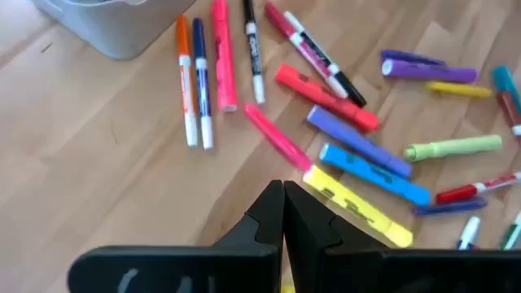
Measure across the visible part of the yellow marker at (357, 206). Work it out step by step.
Actual size ~ 12.1 cm
Edge pixels: (307, 172), (411, 243)
Size in pixels = sqrt((411 - 307)**2 + (243 - 172)**2) = 126 px
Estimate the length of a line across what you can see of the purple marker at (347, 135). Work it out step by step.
Actual size ~ 12.1 cm
Edge pixels: (310, 111), (410, 175)
Size in pixels = sqrt((410 - 310)**2 + (175 - 111)**2) = 119 px
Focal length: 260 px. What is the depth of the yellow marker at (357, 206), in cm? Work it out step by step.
Distance from the camera = focal length * actual size / size in pixels = 260 * 12.1 / 126 = 25.0 cm
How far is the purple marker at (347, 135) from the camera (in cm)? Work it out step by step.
Distance from the camera = focal length * actual size / size in pixels = 260 * 12.1 / 119 = 26.4 cm
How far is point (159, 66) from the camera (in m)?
0.259
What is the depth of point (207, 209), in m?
0.237
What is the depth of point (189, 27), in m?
0.274
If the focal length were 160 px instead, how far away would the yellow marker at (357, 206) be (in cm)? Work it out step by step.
Distance from the camera = focal length * actual size / size in pixels = 160 * 12.1 / 126 = 15.4 cm
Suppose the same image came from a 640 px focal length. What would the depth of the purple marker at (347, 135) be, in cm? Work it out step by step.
Distance from the camera = focal length * actual size / size in pixels = 640 * 12.1 / 119 = 65.1 cm
